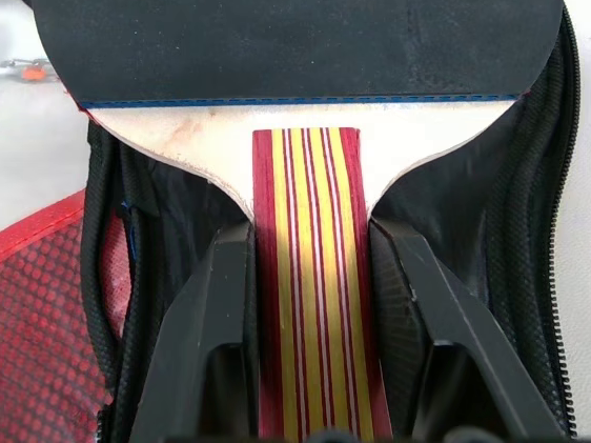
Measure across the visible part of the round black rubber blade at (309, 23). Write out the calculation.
Real span ≈ 13.2 cm
Opposite edges: (37, 23), (558, 23)
Apparent span = 558 − 37 = 521 px
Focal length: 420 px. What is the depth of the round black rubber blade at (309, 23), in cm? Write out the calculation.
Distance from the camera = focal length × real span ÷ apparent span = 420 × 13.2 ÷ 521 = 10.6 cm
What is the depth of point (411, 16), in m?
0.106
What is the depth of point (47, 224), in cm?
14.2
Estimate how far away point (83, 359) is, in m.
0.122
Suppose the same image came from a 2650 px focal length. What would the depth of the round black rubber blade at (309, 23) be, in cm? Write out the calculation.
Distance from the camera = focal length × real span ÷ apparent span = 2650 × 13.2 ÷ 521 = 67.1 cm
